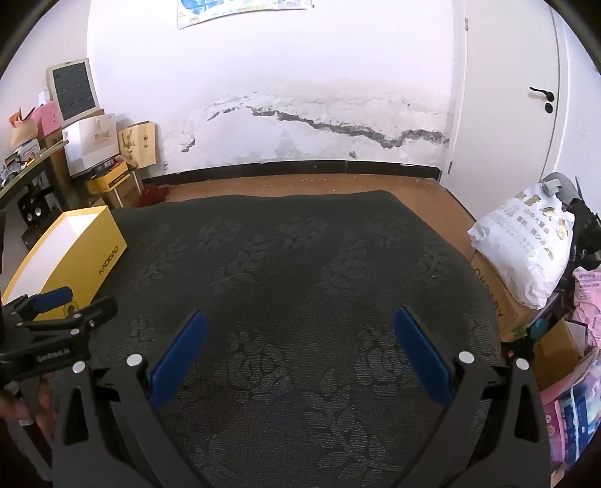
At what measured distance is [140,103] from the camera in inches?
45.33

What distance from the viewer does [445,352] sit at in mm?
69

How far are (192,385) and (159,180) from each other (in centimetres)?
188.1

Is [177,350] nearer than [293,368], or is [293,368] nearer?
[177,350]

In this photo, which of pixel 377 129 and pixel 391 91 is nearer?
pixel 391 91

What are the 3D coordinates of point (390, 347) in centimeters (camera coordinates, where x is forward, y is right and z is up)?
(25.1, 10.9, -12.5)

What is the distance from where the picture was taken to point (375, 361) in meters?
0.239

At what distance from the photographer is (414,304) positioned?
0.973 feet

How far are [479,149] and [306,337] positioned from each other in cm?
156.5

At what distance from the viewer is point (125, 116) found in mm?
1187

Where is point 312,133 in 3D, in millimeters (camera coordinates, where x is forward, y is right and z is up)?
(1460, 72, 785)

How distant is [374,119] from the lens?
1.382 m

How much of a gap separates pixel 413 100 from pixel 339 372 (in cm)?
172.9

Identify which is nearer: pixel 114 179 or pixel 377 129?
pixel 114 179

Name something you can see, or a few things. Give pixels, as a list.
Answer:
- white door [526, 94]
- white sack [526, 244]
- box [71, 259]

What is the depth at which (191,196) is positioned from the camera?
58.15 inches

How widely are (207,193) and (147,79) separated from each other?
1.055 meters

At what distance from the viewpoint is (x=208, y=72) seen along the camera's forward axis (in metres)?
1.110
